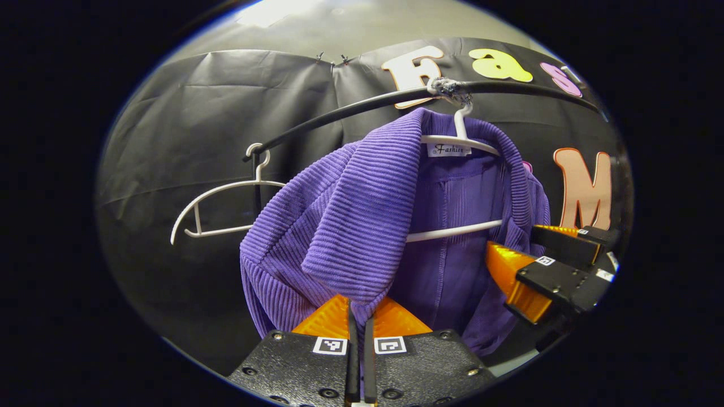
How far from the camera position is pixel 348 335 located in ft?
0.231

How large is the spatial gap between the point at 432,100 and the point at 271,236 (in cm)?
59.0

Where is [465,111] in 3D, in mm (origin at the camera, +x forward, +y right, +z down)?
(140, 107, -113)

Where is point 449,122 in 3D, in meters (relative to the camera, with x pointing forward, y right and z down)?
(0.141, 0.084, -0.093)

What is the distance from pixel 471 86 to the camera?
0.123 meters

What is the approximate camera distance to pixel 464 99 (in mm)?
136

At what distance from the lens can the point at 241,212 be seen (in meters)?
0.391

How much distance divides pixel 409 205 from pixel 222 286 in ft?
1.743

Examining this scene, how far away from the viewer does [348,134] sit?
0.640 meters

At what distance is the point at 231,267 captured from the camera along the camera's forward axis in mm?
363

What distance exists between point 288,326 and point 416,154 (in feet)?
0.513

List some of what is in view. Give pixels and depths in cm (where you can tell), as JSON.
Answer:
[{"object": "black rail", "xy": [350, 110], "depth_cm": 19.4}, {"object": "white hanger", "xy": [458, 141]}]

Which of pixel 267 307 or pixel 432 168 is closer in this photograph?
pixel 267 307

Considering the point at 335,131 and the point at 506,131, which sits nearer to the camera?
the point at 506,131

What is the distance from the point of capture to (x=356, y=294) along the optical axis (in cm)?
8.5

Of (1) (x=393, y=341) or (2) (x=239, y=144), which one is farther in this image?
(2) (x=239, y=144)

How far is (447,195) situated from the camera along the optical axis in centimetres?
15.0

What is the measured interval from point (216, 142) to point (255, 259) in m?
0.463
